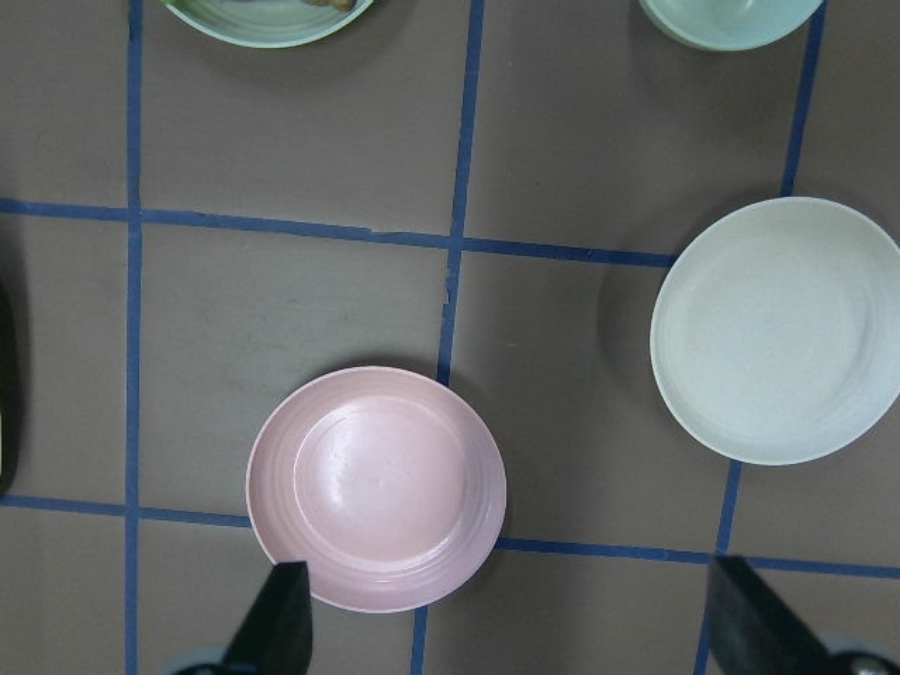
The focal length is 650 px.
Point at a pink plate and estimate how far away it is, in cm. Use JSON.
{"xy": [376, 478], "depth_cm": 52.4}
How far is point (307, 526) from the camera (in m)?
0.53
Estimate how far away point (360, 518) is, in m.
0.53
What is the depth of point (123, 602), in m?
0.54
